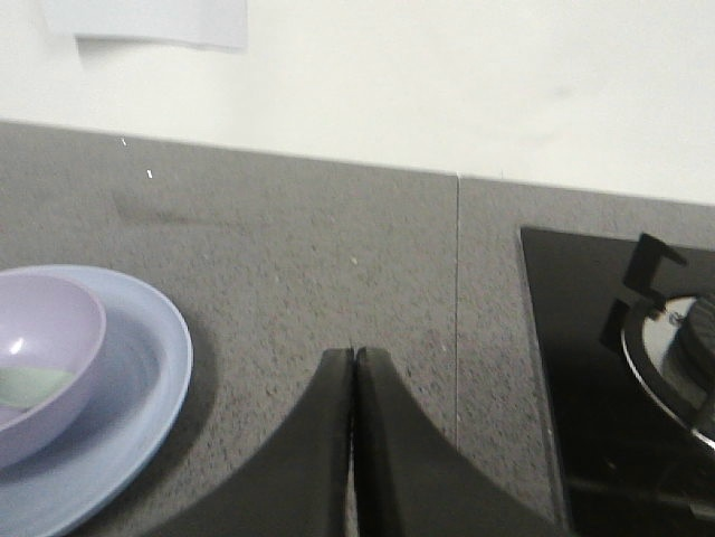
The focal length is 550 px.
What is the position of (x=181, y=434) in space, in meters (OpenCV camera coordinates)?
(-0.107, 0.110, 0.334)

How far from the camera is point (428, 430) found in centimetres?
8.4

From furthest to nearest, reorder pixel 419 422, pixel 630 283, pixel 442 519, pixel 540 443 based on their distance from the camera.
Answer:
1. pixel 630 283
2. pixel 540 443
3. pixel 419 422
4. pixel 442 519

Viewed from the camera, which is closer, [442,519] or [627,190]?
[442,519]

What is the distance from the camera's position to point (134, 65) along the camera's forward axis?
24.92 inches

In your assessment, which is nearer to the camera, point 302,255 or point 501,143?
point 302,255

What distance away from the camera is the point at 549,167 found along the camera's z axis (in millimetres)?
634

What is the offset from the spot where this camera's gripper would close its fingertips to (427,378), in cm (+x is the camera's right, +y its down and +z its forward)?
(4.7, 5.8, 26.3)

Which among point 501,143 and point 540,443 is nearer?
point 540,443

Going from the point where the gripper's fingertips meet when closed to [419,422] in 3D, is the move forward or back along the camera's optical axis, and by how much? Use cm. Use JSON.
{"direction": "back", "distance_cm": 3.4}

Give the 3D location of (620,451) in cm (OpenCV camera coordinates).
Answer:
(15.9, 12.1, 33.9)

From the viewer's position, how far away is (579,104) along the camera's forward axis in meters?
0.590

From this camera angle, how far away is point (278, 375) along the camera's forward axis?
1.241ft

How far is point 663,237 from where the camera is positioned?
553 millimetres

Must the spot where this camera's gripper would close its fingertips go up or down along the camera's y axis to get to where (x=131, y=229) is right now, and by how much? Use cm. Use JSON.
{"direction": "up", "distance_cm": 5.1}

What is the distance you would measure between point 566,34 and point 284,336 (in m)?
0.409

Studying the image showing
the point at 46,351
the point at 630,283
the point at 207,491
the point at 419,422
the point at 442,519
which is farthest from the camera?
the point at 630,283

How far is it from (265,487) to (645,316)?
43.4 cm

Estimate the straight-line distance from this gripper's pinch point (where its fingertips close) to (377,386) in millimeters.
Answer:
25

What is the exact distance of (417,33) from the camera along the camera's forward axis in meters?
0.571

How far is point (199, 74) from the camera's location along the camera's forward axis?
63.0cm

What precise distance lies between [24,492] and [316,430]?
11.09 inches

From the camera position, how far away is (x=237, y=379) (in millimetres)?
373

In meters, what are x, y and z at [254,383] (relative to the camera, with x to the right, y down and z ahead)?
(-0.071, 0.088, 0.372)

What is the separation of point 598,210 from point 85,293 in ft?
1.634

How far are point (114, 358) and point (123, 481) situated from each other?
11.4 centimetres

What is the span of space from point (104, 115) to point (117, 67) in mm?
68
